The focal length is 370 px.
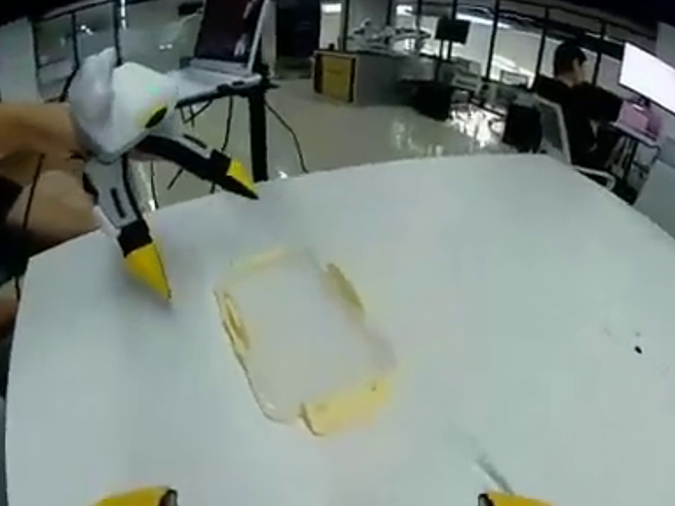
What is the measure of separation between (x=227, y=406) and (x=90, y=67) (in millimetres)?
269

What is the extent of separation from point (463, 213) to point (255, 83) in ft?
1.199

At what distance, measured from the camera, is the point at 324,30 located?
4.910 m

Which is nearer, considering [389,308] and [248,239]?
[389,308]

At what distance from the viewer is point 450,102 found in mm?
4033

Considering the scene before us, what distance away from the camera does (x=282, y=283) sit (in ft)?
1.136

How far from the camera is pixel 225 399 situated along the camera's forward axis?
0.779 ft

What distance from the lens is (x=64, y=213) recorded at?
0.599 metres

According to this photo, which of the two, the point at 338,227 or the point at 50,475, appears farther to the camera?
the point at 338,227

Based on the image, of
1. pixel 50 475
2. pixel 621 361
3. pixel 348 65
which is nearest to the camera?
pixel 50 475

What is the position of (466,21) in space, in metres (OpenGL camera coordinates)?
(1.416, 2.626, -3.353)

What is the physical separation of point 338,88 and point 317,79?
0.410m

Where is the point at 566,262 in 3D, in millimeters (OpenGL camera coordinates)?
(310, -1, -434)

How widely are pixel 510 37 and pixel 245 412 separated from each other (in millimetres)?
5620

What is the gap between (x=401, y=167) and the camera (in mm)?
640

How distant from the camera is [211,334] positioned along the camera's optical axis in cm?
29.0

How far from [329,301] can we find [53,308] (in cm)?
28.8

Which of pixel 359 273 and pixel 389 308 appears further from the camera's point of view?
pixel 359 273

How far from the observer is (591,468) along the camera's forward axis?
7.75 inches

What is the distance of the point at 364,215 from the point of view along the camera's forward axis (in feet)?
1.564

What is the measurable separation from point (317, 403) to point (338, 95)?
14.839 feet

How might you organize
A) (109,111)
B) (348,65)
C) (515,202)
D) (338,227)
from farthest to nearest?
(348,65)
(515,202)
(338,227)
(109,111)

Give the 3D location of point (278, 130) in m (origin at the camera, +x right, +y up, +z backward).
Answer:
(-0.496, 1.078, -3.084)
